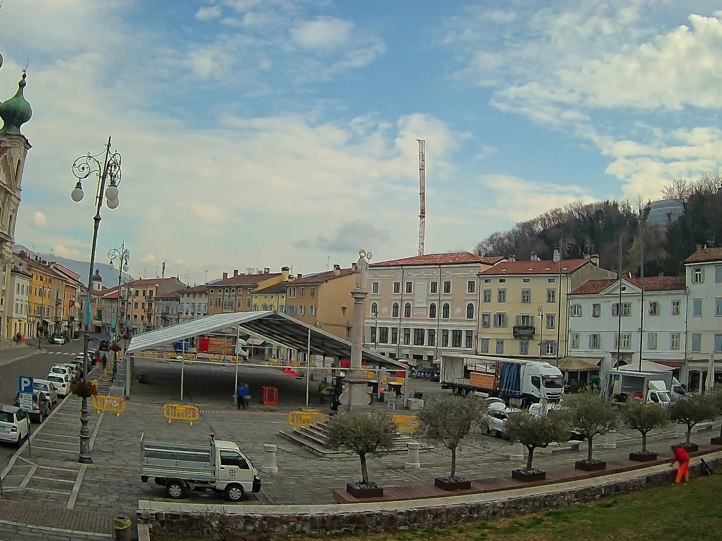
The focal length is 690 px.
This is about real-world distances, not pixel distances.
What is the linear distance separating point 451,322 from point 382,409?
3163 cm

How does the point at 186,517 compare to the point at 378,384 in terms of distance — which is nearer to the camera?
the point at 186,517

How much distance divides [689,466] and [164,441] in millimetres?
16625

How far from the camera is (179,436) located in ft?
90.0

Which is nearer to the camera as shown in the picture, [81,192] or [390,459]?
[81,192]

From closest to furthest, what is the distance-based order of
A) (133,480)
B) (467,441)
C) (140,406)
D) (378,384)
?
(133,480) < (467,441) < (140,406) < (378,384)

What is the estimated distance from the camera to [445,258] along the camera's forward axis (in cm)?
7113

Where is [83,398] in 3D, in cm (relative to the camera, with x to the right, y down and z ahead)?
(-877, 407, 2239)

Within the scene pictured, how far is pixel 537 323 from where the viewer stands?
63134mm

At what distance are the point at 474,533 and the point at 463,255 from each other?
55.7m

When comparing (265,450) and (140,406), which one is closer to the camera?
(265,450)

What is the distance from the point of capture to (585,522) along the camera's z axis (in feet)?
54.5

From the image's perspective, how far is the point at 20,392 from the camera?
85.1ft

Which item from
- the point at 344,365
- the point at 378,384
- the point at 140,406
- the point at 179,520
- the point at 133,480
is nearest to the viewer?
the point at 179,520

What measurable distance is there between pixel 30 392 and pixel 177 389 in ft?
66.6

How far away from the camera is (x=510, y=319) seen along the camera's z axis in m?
64.9

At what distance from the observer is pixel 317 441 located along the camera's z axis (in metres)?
26.7

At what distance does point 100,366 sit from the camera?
60.8 meters

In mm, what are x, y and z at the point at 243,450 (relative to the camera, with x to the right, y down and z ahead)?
(-4279, 6577, 25381)

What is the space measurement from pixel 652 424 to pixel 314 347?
87.3 feet

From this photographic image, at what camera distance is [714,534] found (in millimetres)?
14798

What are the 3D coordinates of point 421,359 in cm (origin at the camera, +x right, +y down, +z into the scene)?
(631, 929, 7151)

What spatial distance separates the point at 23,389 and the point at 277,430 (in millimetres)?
10733
